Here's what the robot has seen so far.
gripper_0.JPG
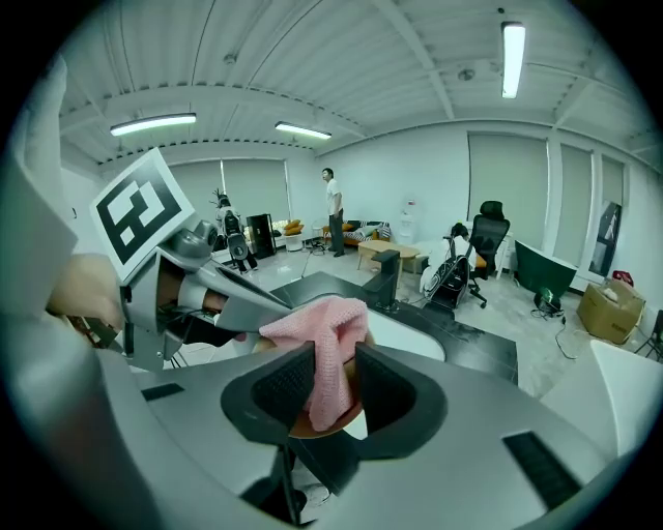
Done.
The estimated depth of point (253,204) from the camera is 11 ft.
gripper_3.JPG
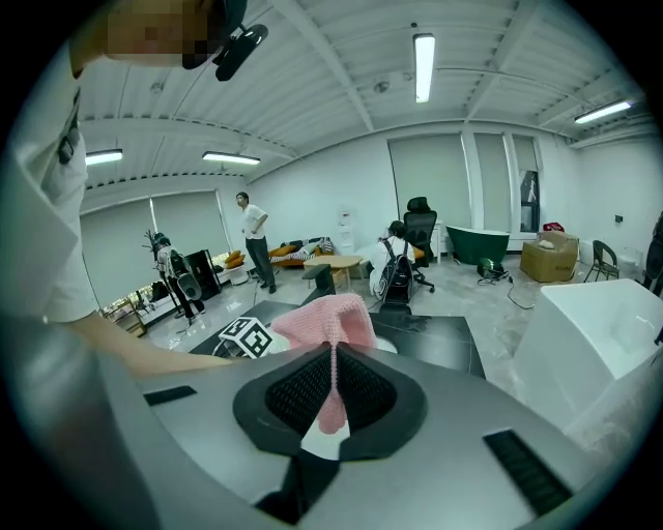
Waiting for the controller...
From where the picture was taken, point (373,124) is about 8 ft away.
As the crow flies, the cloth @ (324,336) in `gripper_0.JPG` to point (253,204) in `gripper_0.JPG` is 13 ft.
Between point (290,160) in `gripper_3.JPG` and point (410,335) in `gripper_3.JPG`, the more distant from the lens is point (290,160) in `gripper_3.JPG`.
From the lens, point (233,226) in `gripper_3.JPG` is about 12 ft away.
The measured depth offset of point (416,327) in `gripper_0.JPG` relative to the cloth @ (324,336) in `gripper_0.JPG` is 1 ft.
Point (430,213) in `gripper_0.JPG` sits 9 ft from the camera.
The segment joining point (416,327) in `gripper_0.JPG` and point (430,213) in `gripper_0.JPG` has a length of 10 ft.
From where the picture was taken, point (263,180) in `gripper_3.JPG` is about 12 ft away.
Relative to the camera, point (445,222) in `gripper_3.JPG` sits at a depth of 9 ft.
